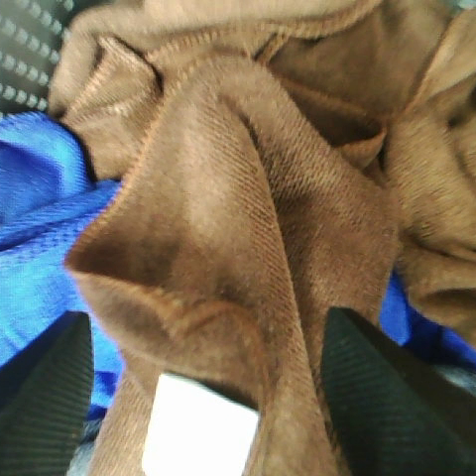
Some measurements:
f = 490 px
Determine the vertical component, in the gripper camera image, of the towel seen at x=267, y=198's offset from the gripper's pointing line.
a: down by 1.0 in b: up by 1.0 in
b
The gripper must shift which way to line up with the towel seen at x=267, y=198, left or right?
a: left b: right
b
What left-right shift would put the TCP in line with the blue cloth seen at x=10, y=269?
a: right by 2.5 in b: left by 2.5 in
b
Give the end-effector-frame move to the white tag seen at x=198, y=431, all three parts.
a: left by 0.1 in, then down by 1.1 in, then forward by 0.1 in b: left by 0.1 in, then up by 1.1 in, then forward by 0.1 in
a
